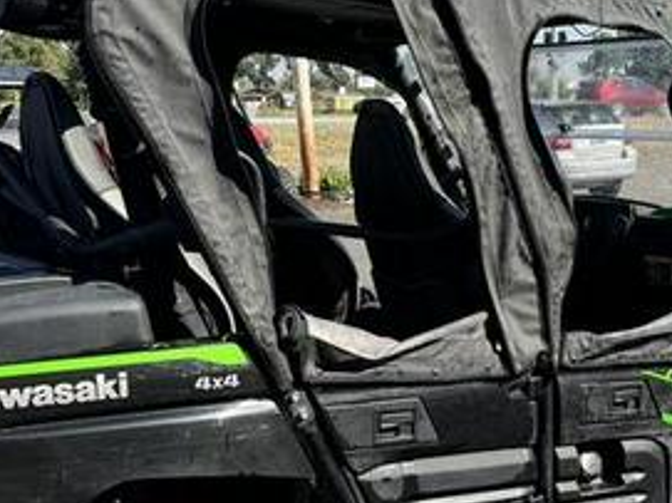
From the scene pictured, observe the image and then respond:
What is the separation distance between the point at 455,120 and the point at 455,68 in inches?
5.5

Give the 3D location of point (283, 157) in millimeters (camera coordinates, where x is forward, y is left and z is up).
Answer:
(19943, 829, 1536)

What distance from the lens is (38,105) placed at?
327 centimetres

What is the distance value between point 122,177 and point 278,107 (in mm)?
6880

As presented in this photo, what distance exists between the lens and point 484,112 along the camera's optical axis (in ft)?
10.5

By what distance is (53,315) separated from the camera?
9.05ft

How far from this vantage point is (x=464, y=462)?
3.18 meters

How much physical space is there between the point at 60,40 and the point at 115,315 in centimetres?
83

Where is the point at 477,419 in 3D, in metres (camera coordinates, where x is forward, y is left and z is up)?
(3.20, -0.37, -0.45)

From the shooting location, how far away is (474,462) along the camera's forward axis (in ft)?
10.5

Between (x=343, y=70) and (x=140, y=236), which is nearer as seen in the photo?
(x=140, y=236)

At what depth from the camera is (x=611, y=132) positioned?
13.9ft

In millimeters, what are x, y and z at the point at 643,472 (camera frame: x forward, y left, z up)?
(3520, -905, -650)

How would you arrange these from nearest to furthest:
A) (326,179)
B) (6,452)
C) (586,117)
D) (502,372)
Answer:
(6,452), (502,372), (586,117), (326,179)

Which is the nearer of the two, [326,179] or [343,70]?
[343,70]

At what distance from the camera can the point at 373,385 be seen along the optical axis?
9.97 feet

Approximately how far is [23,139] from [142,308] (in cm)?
78

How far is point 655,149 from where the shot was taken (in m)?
4.17

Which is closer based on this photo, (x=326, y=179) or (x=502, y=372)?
(x=502, y=372)

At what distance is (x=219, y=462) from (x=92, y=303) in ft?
1.53

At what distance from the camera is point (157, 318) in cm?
303

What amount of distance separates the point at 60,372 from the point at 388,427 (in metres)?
0.81

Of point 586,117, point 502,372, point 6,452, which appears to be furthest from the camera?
point 586,117
